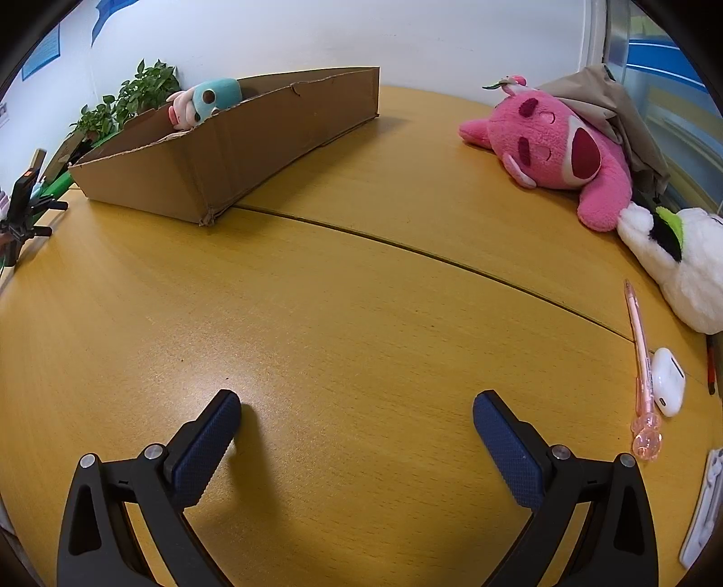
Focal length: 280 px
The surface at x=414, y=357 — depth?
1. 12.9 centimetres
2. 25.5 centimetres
1
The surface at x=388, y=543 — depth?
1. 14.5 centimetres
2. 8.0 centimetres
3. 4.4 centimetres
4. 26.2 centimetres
2
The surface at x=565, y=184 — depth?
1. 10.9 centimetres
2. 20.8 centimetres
2
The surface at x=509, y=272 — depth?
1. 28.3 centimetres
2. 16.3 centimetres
2
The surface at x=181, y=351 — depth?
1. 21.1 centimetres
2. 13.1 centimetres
2
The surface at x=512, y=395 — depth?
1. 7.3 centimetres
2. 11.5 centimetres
2
